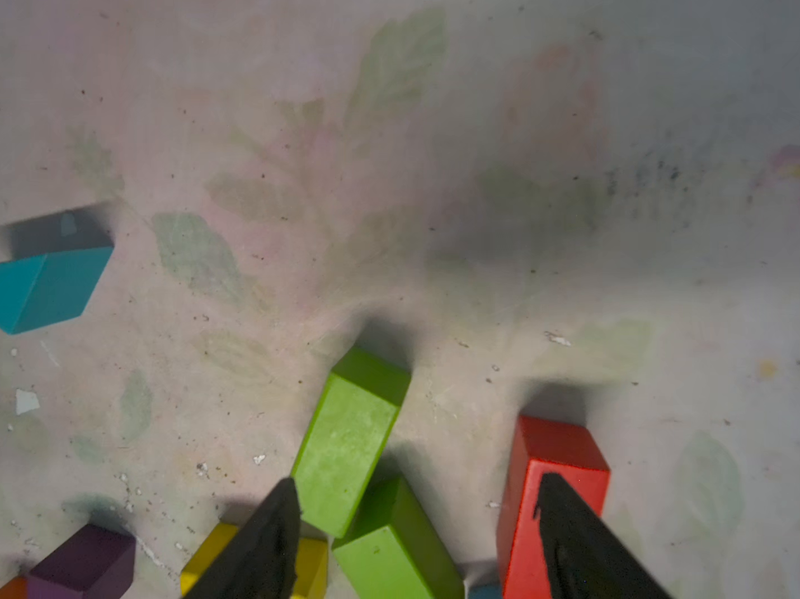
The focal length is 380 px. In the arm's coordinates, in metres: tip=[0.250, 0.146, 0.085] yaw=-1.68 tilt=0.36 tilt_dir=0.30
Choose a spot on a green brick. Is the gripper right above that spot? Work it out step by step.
Green brick: pixel (358, 407)
Where the gripper would land: (433, 369)
Offset right in the picture ≈ -0.026 m
Offset up in the picture ≈ -0.004 m
Picture right, in the arm's axes = (cos(yaw), sin(yaw)) = (cos(-1.68), sin(-1.68)) = (-0.109, -0.994)
Picture up, in the arm's axes = (-sin(yaw), cos(yaw)) = (0.994, -0.109)
Move = offset right * picture right + offset up * picture up = -0.026 * (-0.109, -0.994) + (-0.004) * (0.994, -0.109) = (-0.001, 0.026) m
Goal = tip + move = (0.250, 0.146) + (-0.001, 0.026) = (0.249, 0.172) m
Distance to move = sqrt((-0.001)^2 + 0.026^2) = 0.026 m
Lined up (within 0.02 m)? 0.026 >= 0.02, so no
